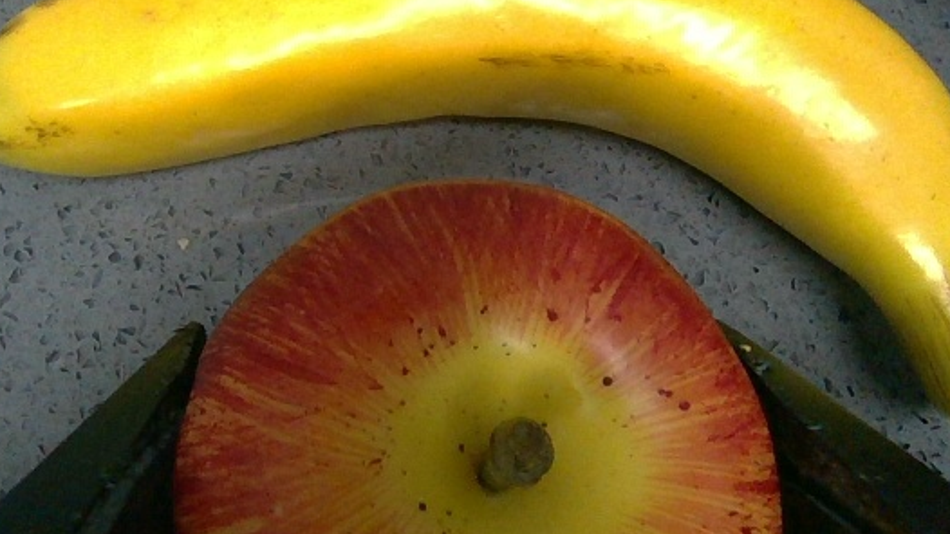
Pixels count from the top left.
Q: Check whether the loose red-and-yellow apple sits less than 6 cm away from the jaw tips. (Y/N)
A: Y
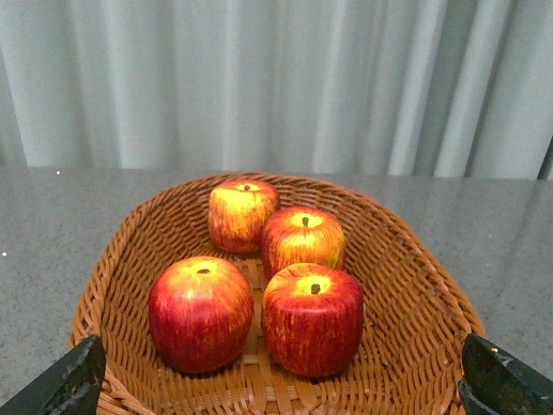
Q: Check whether the apples sits less than 33 cm away from the jaw tips. (Y/N)
A: Y
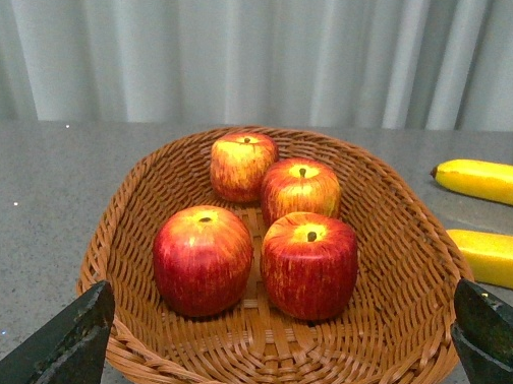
Q: Check whether the apples sits less than 30 cm away from the jaw tips. (Y/N)
A: Y
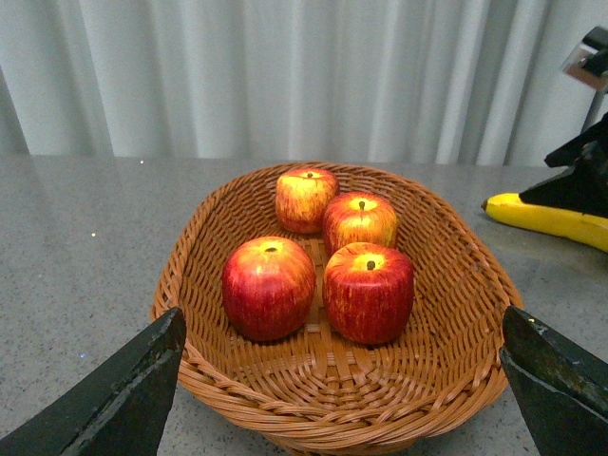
Q: Check whether the apple basket at (x=332, y=400) sits less than 28 cm away from the jaw tips. (Y/N)
A: Y
